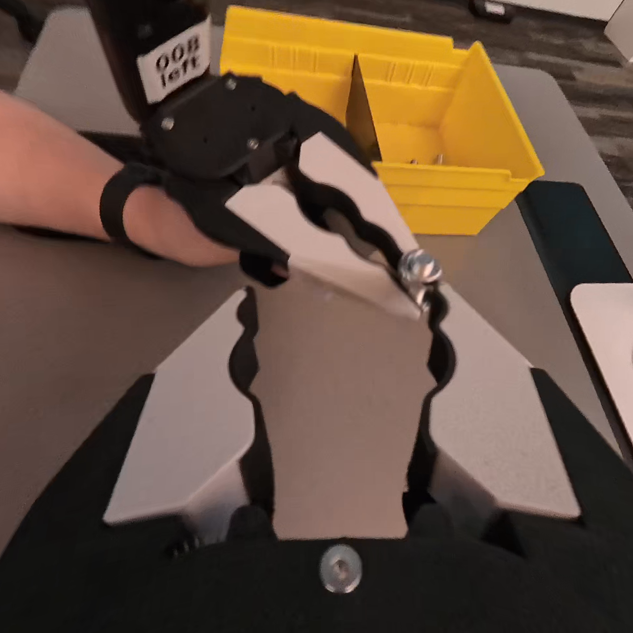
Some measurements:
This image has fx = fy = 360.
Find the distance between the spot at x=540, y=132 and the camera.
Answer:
~51.4 centimeters
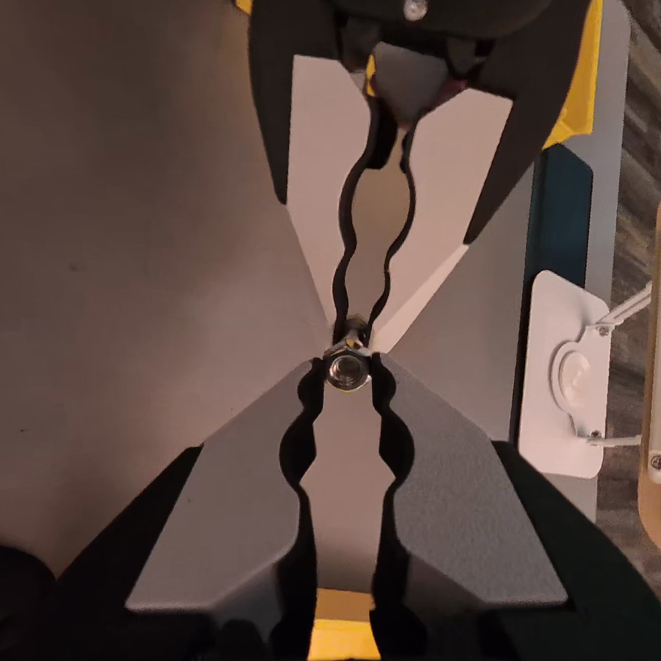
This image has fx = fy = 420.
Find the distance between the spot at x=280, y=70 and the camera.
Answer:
~14.1 centimeters
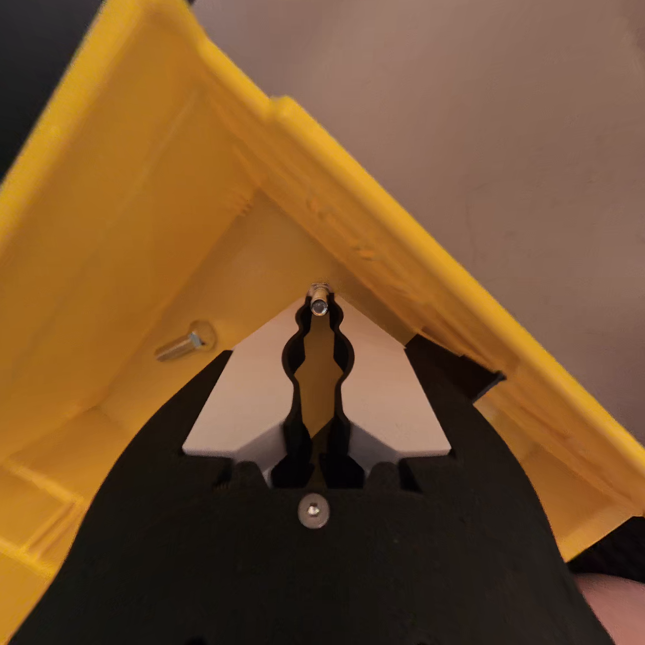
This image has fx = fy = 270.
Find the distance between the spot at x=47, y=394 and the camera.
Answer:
~12.8 centimeters
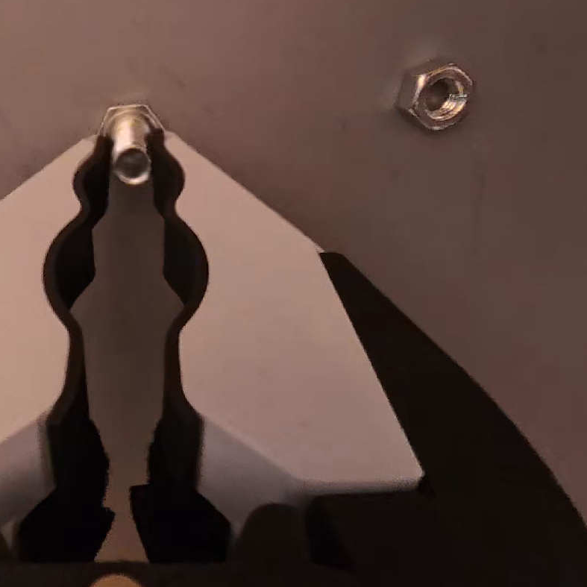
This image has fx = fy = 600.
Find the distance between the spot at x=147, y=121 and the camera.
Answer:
~14.9 centimeters
